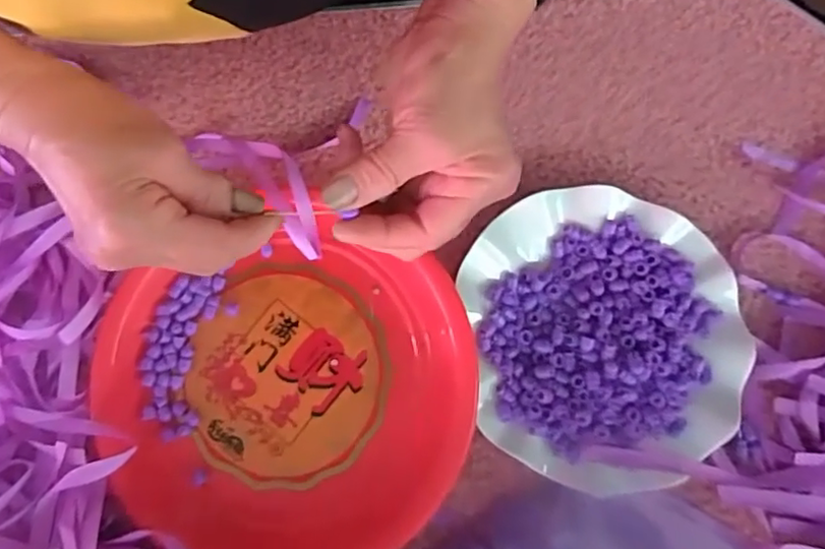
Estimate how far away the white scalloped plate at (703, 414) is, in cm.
38.9
